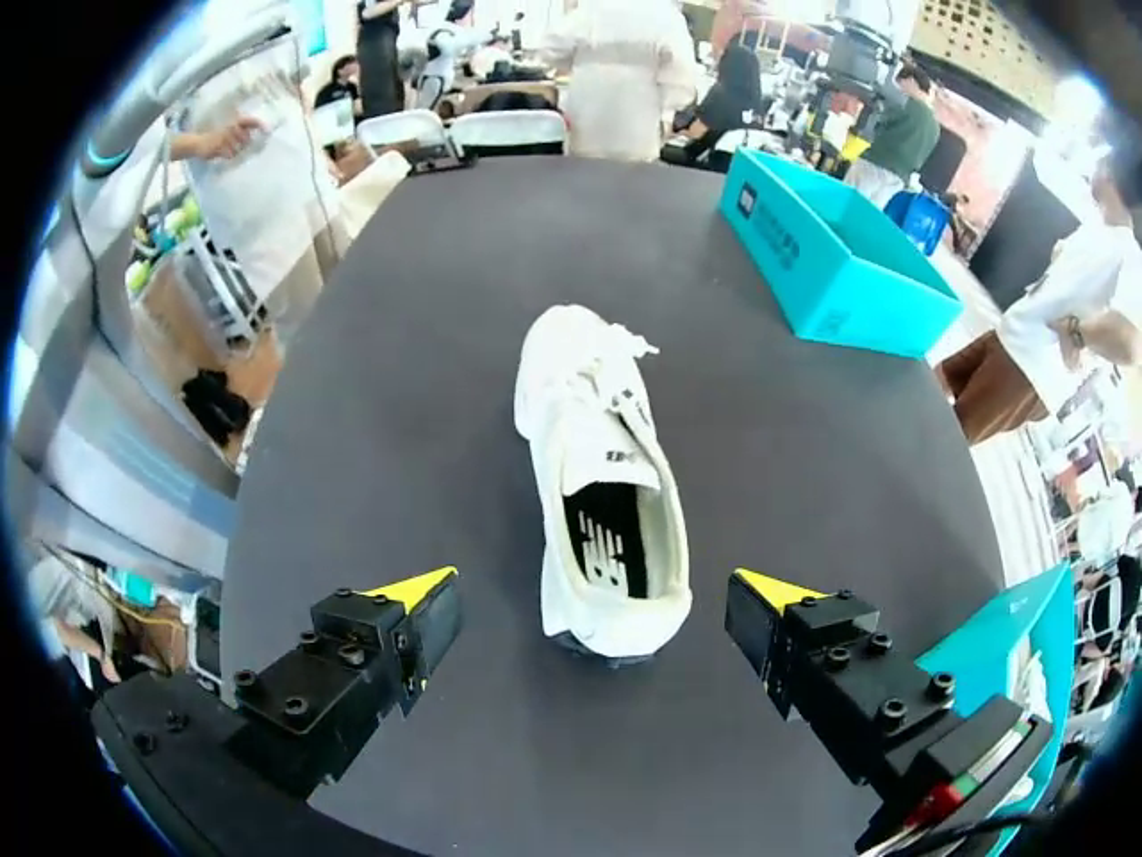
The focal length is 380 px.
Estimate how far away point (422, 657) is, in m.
0.08
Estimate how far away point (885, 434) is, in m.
0.36
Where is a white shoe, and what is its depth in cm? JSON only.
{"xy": [616, 557], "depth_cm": 23.6}
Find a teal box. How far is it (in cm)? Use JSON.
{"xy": [850, 281], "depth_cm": 32.9}
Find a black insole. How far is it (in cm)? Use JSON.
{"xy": [604, 507], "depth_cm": 24.8}
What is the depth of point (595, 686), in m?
0.22
